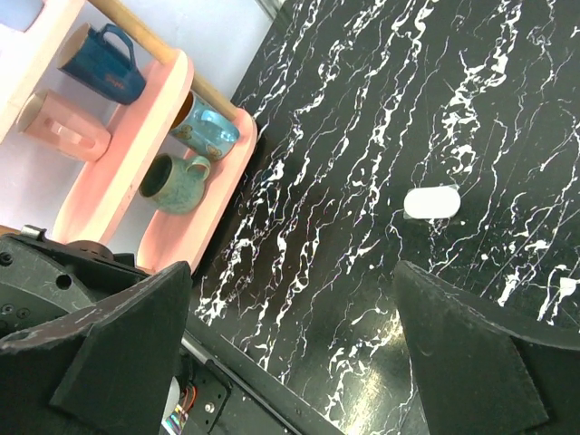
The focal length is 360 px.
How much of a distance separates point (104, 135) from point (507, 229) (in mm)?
604

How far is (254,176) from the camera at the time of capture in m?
0.665

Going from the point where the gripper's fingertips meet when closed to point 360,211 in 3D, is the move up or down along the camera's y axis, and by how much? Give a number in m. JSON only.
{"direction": "up", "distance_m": 0.033}

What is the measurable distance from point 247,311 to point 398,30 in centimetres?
53.4

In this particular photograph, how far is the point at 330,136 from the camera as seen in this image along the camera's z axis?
59.9cm

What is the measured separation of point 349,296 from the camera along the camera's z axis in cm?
47.7

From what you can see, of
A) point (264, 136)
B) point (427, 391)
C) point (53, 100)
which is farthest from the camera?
point (264, 136)

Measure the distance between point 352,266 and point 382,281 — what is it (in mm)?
48

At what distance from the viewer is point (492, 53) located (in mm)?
492

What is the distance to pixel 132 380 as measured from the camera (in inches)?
3.78

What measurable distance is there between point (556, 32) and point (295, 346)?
1.769 feet

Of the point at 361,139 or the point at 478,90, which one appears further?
the point at 361,139

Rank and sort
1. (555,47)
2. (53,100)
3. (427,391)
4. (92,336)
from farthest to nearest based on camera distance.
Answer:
(53,100), (555,47), (427,391), (92,336)

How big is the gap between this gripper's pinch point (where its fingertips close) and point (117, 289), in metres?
0.132

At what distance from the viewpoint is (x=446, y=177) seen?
46.4cm

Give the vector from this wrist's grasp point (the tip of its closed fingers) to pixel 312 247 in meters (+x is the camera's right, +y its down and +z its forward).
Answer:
(0.030, 0.021, 0.388)

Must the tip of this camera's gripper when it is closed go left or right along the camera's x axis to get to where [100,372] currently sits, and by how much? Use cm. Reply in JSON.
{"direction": "left", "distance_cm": 4.3}

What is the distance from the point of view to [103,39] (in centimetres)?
53.0

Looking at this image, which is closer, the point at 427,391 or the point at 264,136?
the point at 427,391

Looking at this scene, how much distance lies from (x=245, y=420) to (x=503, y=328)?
49.9 cm

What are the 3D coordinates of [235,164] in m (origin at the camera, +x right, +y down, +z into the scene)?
(-0.109, -0.106, 0.662)

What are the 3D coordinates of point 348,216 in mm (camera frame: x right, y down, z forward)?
(81, -8, 523)

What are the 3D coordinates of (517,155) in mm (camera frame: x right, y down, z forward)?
(271, -80, 426)

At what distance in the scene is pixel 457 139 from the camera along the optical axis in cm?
47.5

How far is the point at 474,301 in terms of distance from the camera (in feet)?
0.317

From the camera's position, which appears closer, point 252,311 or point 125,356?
point 125,356

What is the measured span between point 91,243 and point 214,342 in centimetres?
31.6
